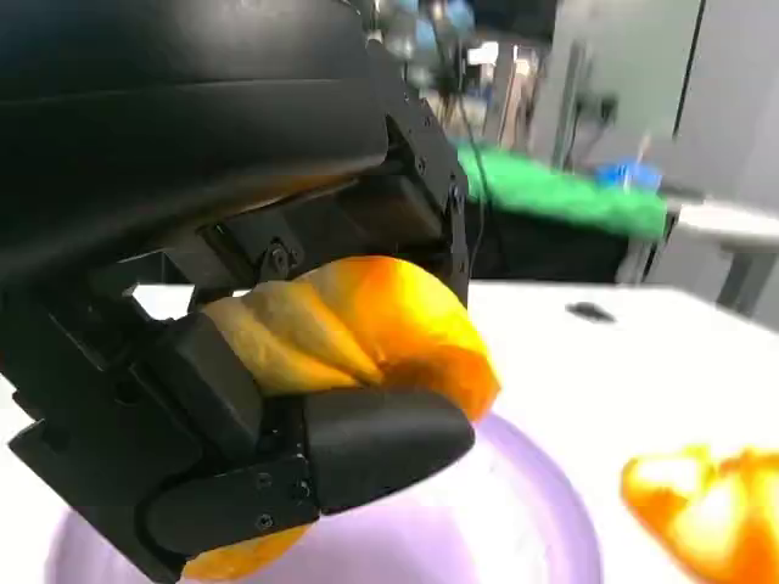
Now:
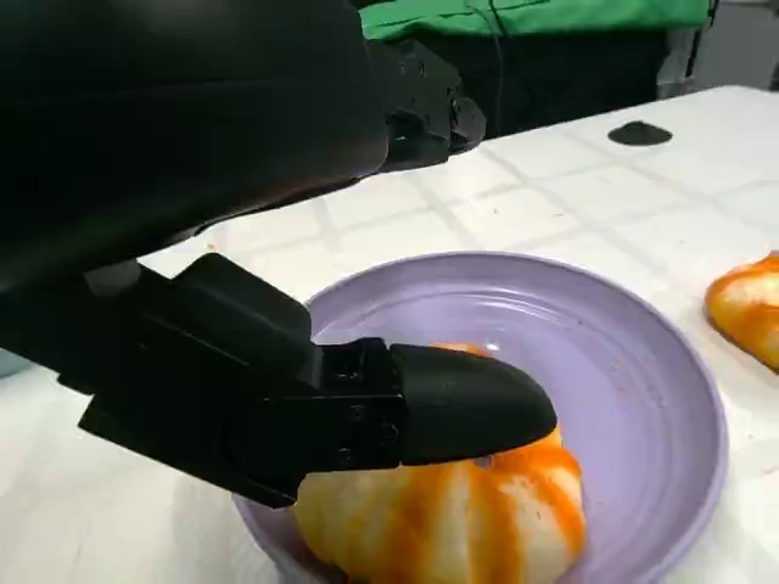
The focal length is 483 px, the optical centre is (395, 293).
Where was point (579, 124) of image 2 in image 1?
[538, 292]
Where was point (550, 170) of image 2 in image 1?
[502, 324]
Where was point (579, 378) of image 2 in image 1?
[476, 526]
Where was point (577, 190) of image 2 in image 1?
[522, 347]
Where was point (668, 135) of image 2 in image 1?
[613, 320]
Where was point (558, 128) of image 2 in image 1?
[518, 290]
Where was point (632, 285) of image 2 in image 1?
[552, 445]
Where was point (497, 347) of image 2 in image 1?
hidden
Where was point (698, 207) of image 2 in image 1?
[628, 389]
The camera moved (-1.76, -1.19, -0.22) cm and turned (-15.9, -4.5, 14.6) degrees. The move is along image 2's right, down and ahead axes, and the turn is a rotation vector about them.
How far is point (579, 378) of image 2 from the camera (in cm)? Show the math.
In image 1: (476, 526)
Lens distortion: small
Without the rotation = (476, 526) rotated by (15.9, 4.5, -14.6) degrees = (544, 351)
Disparity in x = 544 - 579 = -35 px
Pixels from centre = 544 - 395 = 149 px
Depth = (focal length * move right - pixels from centre * move ahead) / disparity = (483 * (-1.76) - 149 * (-0.22)) / (-35) = (-850.08 - (-32.78)) / (-35) = -817.3 / (-35) = 23.4 cm
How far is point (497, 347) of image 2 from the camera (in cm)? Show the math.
In image 1: hidden, so can't triangulate
Depth ≈ 25.3 cm
